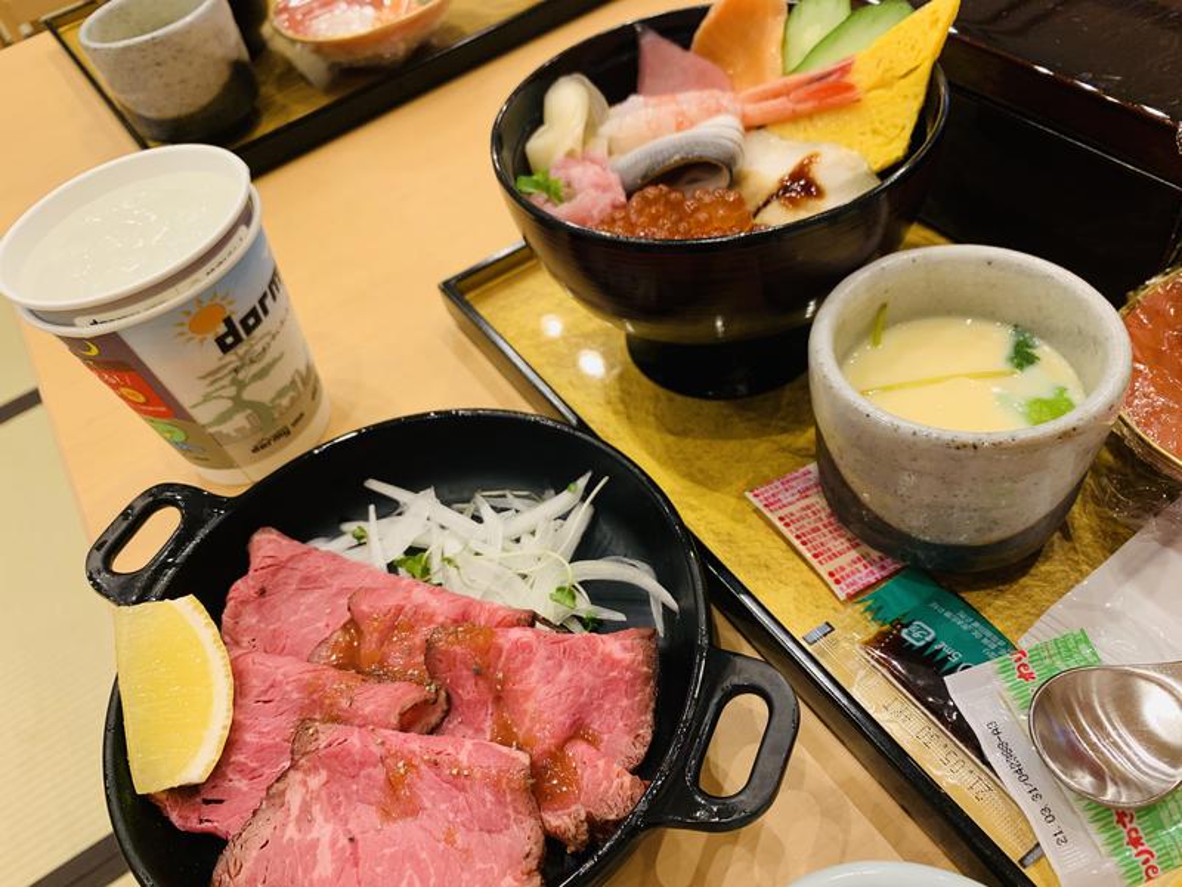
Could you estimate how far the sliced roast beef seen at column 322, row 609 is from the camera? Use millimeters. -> 345 millimeters
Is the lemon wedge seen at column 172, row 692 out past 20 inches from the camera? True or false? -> false
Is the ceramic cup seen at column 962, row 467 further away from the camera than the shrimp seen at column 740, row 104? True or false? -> false
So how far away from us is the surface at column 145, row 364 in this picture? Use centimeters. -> 35.1 centimeters
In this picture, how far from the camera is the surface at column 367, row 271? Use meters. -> 0.494 meters
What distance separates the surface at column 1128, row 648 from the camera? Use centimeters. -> 30.6 centimeters
